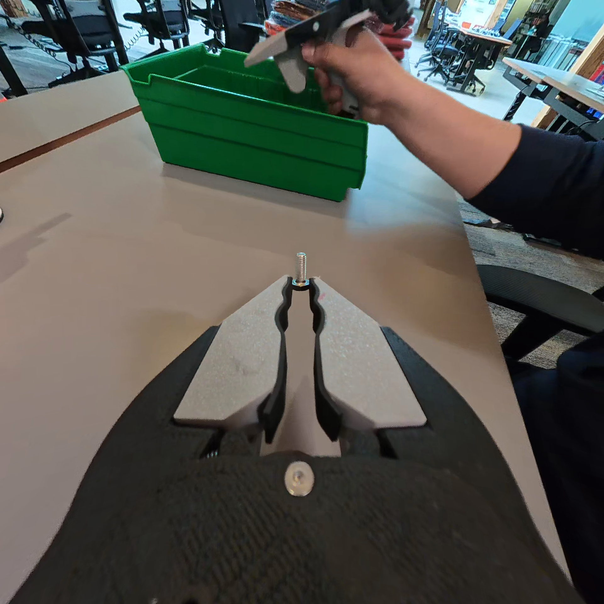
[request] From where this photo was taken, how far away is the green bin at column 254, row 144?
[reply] 12.4 in
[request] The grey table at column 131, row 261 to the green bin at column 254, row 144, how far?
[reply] 8.0 in
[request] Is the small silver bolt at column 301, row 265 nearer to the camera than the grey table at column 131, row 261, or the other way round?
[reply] the small silver bolt
